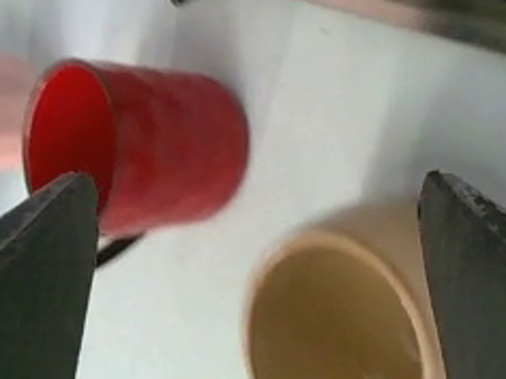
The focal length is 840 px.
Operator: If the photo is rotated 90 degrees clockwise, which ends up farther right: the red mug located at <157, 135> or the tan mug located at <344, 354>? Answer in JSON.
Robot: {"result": "the red mug"}
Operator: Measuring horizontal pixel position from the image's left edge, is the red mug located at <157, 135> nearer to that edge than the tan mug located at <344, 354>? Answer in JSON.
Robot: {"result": "yes"}
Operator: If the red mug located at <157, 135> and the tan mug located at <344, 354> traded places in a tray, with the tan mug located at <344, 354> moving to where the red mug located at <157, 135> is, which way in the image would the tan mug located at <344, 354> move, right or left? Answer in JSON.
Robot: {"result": "left"}
